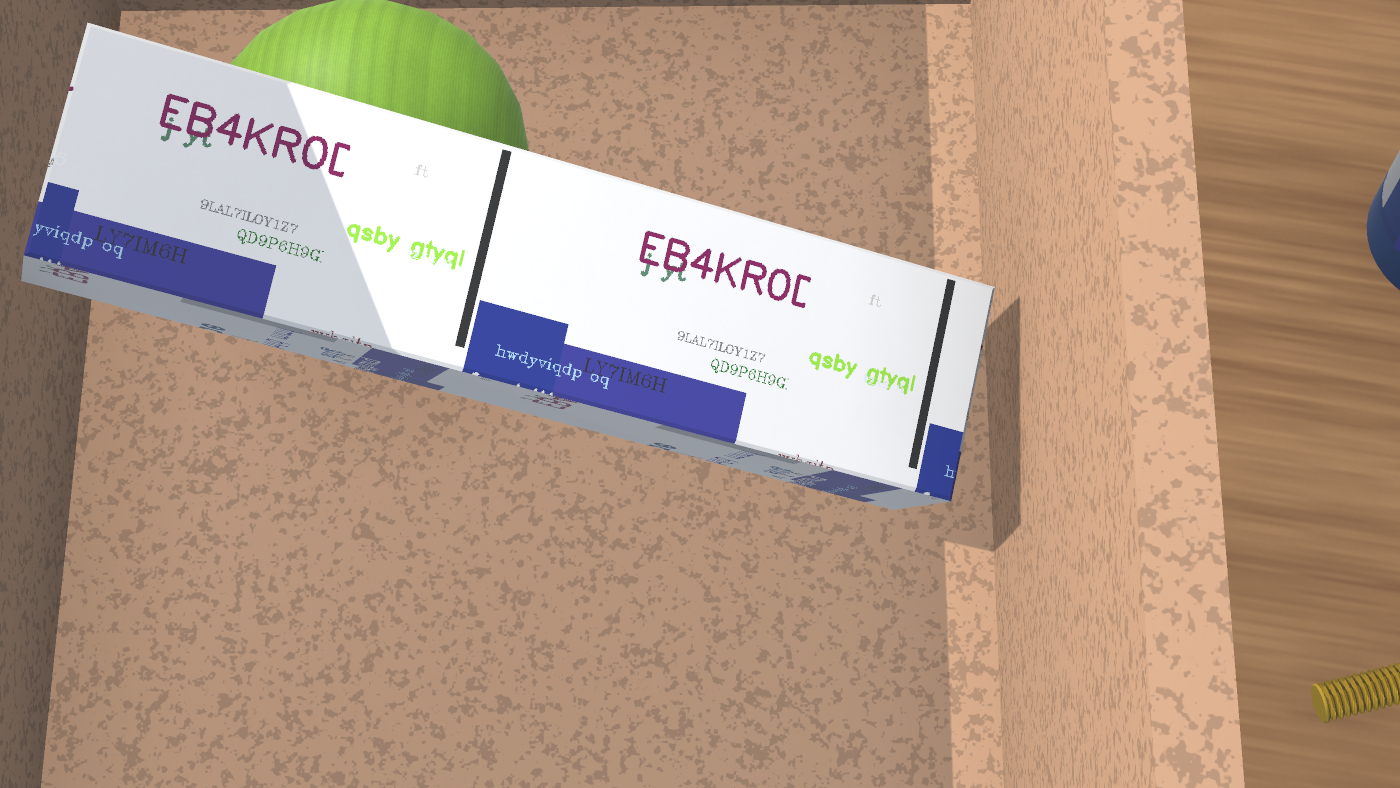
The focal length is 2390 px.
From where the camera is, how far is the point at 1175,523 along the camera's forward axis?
0.37 m

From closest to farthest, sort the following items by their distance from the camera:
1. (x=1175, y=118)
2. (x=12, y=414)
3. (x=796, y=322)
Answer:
1. (x=1175, y=118)
2. (x=796, y=322)
3. (x=12, y=414)

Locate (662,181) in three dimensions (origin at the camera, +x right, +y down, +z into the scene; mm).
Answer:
(-10, -57, 637)

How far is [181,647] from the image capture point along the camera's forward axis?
1.949ft

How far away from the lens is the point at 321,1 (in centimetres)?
65.5

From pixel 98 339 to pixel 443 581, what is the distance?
0.11m

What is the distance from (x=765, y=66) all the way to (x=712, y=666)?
168mm

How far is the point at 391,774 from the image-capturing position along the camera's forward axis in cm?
58.1

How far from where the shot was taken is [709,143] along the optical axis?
0.64 m

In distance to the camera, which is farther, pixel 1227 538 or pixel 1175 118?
pixel 1227 538

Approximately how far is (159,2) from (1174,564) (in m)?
0.39

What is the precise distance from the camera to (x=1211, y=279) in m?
0.63

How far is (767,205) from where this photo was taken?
63.4cm

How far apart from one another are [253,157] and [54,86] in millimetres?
132

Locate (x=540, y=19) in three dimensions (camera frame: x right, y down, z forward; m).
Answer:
(-0.044, -0.103, 0.656)

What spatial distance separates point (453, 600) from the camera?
597 millimetres

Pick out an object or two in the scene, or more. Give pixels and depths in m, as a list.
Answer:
- box [502, 275]: 0.500 m

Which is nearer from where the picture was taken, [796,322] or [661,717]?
[796,322]
